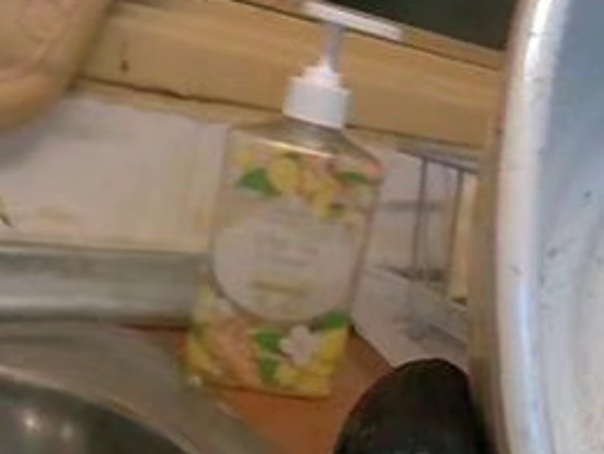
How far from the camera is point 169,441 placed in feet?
1.295

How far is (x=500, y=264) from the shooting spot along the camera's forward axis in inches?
2.95

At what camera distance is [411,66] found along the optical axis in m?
0.667

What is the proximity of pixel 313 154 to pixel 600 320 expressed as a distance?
329 millimetres

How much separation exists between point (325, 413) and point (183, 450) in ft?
0.307

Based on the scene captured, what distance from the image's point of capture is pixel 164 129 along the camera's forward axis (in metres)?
0.548

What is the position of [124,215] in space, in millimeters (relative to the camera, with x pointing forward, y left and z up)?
(548, 95, 5)

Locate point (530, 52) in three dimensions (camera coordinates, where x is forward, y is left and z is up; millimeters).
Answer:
(77, -19, 14)

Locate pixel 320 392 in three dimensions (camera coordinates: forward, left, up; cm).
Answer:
(47.3, -0.9, -8.3)

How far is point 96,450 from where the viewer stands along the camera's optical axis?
16.17 inches

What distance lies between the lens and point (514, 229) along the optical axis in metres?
0.075

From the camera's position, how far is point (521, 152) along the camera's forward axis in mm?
76

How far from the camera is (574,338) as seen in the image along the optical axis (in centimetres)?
12.1

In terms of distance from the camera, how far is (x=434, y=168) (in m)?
0.651
